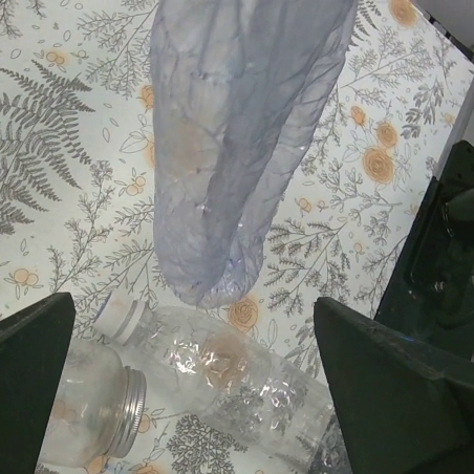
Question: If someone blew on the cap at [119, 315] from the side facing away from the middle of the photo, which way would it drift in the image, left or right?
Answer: right

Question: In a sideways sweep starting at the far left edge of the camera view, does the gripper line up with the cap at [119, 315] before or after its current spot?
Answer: before

